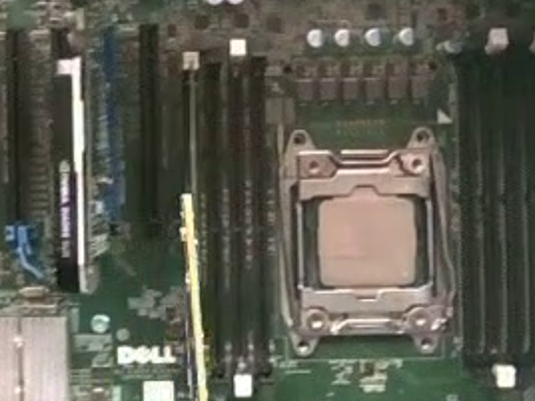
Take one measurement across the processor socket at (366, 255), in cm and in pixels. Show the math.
Physical span ≈ 8.3 cm
Edge pixels: (363, 150), (369, 334)
Apparent span = √((369 - 363)² + (334 - 150)²) = 184 px
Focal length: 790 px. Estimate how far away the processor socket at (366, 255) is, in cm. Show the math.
Distance from the camera = focal length · physical span / apparent span = 790 · 8.3 / 184 = 35.6 cm
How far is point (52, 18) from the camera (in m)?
0.368
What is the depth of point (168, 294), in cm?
36.6
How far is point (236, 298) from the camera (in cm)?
36.1
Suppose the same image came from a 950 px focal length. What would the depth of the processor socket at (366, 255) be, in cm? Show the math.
Distance from the camera = focal length · physical span / apparent span = 950 · 8.3 / 184 = 42.9 cm
